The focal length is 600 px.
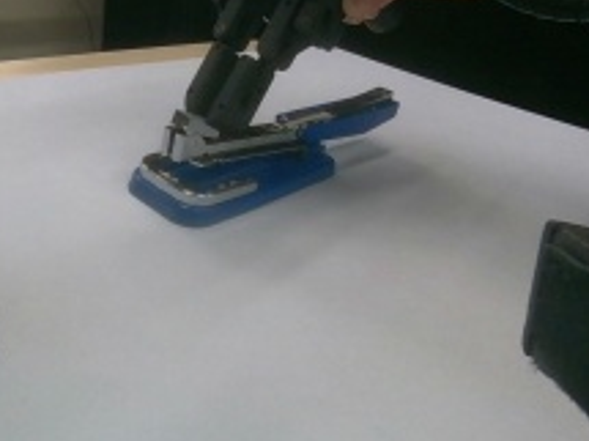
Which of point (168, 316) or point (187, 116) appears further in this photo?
point (187, 116)

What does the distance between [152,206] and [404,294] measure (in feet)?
0.431

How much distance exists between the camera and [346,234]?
12.97 inches

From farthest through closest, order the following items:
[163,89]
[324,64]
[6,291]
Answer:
[324,64] → [163,89] → [6,291]

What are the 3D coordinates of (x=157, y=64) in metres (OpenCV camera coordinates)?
(-0.123, -0.140, 0.518)

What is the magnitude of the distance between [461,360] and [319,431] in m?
0.082

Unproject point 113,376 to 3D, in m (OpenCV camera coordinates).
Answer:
(-0.062, 0.054, 0.199)

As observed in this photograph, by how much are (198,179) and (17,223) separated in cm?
9.3

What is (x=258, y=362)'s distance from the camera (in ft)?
0.738

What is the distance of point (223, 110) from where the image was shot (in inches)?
11.73

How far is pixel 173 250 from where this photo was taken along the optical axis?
0.902 feet

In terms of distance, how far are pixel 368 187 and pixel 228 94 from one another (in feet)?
0.417

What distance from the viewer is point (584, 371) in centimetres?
9.1

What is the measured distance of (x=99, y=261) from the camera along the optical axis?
254 millimetres

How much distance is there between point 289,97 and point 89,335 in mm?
343

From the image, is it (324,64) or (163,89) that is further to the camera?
(324,64)

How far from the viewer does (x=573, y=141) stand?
585 mm

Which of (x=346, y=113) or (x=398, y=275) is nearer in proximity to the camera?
(x=398, y=275)

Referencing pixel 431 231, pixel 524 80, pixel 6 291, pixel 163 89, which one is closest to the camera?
pixel 6 291

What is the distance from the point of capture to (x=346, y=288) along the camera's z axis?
0.926ft

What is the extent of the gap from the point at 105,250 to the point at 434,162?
0.896ft

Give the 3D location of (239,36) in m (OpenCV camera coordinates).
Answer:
(-0.029, -0.096, 0.310)

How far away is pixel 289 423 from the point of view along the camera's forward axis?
0.203m
